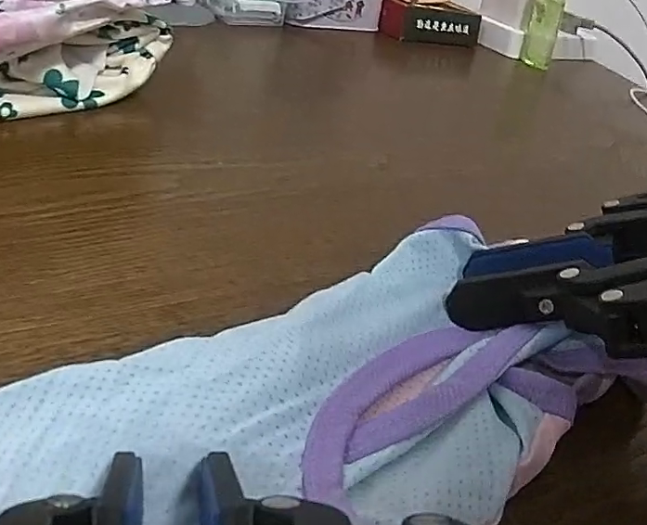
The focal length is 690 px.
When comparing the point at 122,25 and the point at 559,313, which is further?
the point at 122,25

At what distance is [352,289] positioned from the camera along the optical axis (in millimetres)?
240

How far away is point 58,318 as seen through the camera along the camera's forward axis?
218 millimetres

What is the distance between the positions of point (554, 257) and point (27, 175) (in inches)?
9.02

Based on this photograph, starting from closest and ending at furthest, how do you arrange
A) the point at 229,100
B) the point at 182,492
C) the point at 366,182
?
the point at 182,492
the point at 366,182
the point at 229,100

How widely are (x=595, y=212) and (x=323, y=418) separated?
0.918 feet

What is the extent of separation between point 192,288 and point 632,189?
34.0 centimetres

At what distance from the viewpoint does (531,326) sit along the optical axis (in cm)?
23.3

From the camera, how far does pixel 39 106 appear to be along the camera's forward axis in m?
0.348

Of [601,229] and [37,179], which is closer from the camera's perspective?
[601,229]

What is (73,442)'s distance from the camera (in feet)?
0.518

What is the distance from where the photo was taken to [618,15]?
890mm

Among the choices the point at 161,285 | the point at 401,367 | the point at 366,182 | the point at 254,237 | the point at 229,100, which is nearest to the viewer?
the point at 401,367

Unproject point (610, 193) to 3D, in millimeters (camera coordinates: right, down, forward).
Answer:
(193, -47, 432)

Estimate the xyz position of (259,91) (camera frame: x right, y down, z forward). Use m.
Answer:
(-0.039, -0.113, 0.444)

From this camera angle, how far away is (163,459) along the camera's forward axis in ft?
0.525

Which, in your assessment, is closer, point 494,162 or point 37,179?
point 37,179

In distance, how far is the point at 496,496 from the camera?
17.9 cm

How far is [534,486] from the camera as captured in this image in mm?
202

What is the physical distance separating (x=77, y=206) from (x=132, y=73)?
13.8 centimetres

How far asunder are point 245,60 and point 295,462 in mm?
390

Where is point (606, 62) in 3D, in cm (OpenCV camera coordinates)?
(40.1, -27.4, 87.1)

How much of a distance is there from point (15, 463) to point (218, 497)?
0.063 meters
